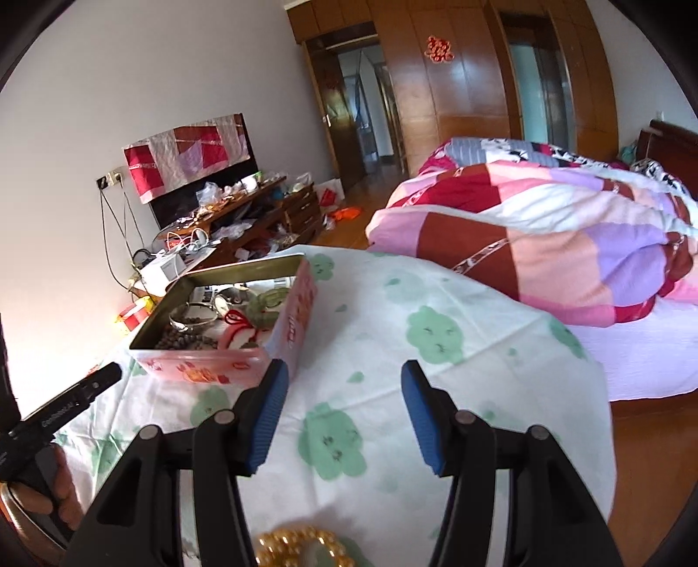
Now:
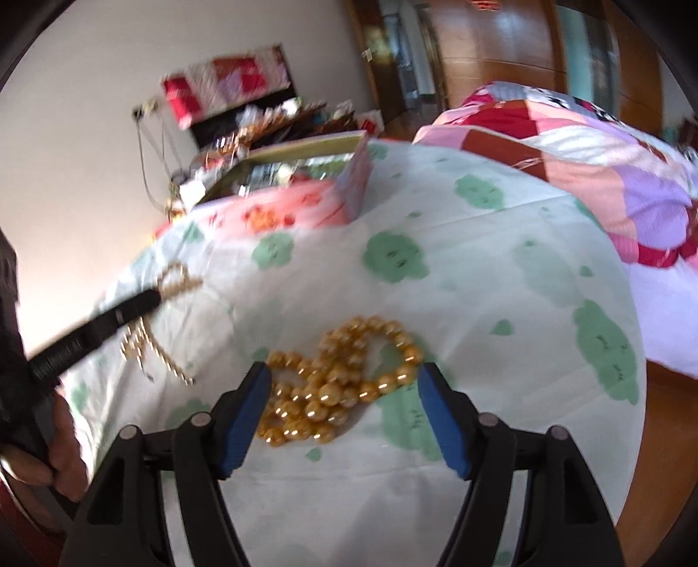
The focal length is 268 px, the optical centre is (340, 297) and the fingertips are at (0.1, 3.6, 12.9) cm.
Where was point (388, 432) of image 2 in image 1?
out of view
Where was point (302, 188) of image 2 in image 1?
[229, 352]
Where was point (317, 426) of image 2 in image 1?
out of view
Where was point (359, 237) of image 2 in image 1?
[295, 410]
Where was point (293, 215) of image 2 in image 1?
[226, 376]
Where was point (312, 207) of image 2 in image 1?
[243, 370]
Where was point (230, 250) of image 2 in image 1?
[171, 399]
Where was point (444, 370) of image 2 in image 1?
out of view
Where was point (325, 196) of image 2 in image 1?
[254, 364]
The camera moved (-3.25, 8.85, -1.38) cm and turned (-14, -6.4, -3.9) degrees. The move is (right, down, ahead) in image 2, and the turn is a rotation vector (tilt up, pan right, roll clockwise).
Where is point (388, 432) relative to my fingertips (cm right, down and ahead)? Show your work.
Match in image 1: out of view, so can't triangulate
Depth ≈ 11.4 cm
Right of the camera ≈ 2.3 cm
Down from the camera ≈ 6.4 cm
From the fingertips = (right, down, depth) − fingertips = (2.3, 6.4, 11.4) − (0.1, 3.6, 12.9) = (2.2, 2.8, -1.5) cm
Between the fingers? no
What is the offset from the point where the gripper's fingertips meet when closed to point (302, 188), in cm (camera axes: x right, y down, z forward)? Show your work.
Match in image 1: (229, 352)
Lens distortion: too large to triangulate
Depth ≈ 22.5 cm
Right of the camera ≈ -3.4 cm
Down from the camera ≈ -9.9 cm
From the fingertips = (right, down, depth) − fingertips = (-3.4, -9.9, 22.5) − (0.1, 3.6, 12.9) = (-3.5, -13.5, 9.6) cm
Between the fingers? no
